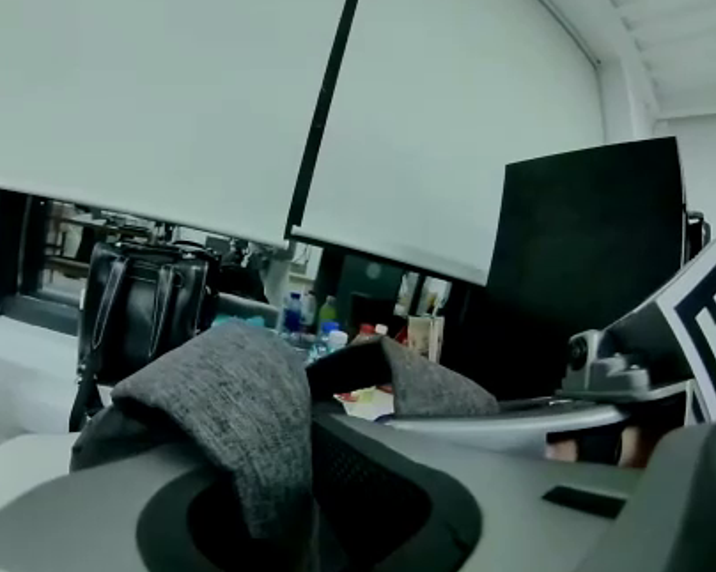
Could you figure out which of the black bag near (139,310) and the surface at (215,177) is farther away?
The surface at (215,177)

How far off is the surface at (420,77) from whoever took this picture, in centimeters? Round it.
68 centimeters

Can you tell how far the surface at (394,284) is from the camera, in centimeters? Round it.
136 centimeters

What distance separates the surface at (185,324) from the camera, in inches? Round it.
18 inches

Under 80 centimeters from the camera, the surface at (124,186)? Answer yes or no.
Yes

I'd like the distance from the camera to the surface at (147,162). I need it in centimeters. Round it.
43 centimeters

